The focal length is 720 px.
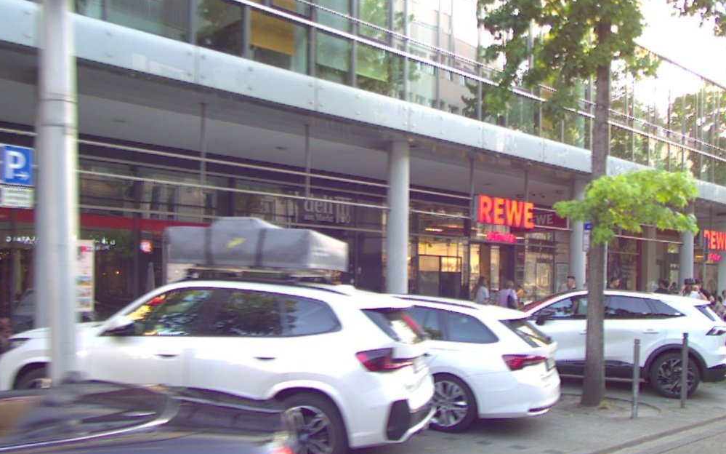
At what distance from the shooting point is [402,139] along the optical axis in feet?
44.0

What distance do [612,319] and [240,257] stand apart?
23.5 ft

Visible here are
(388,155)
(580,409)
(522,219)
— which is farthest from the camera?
(522,219)

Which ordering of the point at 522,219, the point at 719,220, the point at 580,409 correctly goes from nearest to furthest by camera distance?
the point at 580,409 → the point at 522,219 → the point at 719,220

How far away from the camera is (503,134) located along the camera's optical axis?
48.6 feet

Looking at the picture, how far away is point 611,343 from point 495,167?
19.1ft

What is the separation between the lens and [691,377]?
36.5ft

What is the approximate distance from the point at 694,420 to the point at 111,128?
31.9ft

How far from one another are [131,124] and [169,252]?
19.0 feet

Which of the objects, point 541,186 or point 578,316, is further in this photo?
point 541,186

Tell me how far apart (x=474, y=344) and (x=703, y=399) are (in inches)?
191

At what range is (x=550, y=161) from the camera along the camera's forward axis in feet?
52.8

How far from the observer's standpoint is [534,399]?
787cm

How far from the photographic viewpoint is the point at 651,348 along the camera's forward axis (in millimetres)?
11319

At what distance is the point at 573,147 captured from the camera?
16606mm

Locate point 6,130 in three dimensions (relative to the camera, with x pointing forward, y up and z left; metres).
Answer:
(11.27, 1.47, 5.64)

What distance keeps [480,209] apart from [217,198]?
643cm

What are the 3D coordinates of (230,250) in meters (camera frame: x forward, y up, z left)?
(6.57, -0.21, 1.22)

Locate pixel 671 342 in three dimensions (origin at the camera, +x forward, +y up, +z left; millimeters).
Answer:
(11198, -1705, -4699)

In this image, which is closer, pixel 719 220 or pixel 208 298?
pixel 208 298

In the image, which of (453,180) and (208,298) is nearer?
(208,298)

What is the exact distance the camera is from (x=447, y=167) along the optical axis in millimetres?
16174

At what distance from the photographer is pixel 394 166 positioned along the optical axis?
44.0 feet
